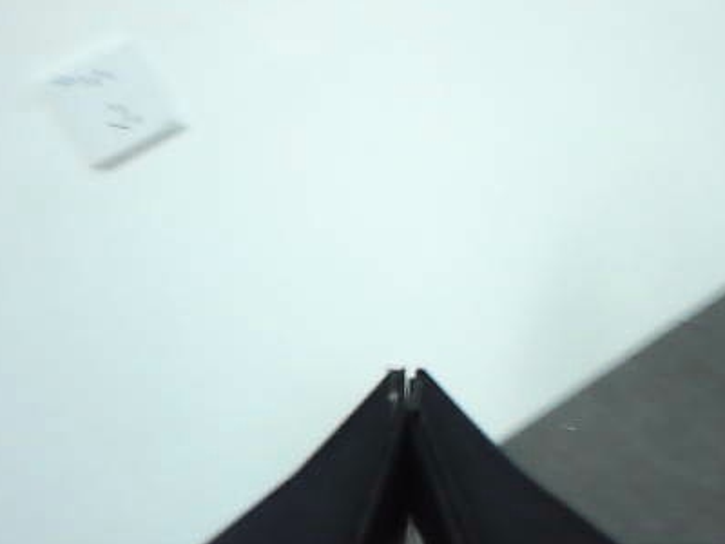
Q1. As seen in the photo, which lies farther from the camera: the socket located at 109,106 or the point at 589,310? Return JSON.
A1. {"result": "point at 589,310"}

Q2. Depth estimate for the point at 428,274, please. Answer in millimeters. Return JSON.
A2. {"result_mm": 870}

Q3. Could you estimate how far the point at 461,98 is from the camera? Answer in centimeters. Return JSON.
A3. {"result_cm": 82.4}

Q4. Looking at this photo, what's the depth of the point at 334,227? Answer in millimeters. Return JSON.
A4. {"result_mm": 826}

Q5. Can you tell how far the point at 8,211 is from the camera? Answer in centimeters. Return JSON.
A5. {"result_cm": 74.2}

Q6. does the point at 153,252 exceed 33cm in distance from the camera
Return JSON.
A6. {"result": true}

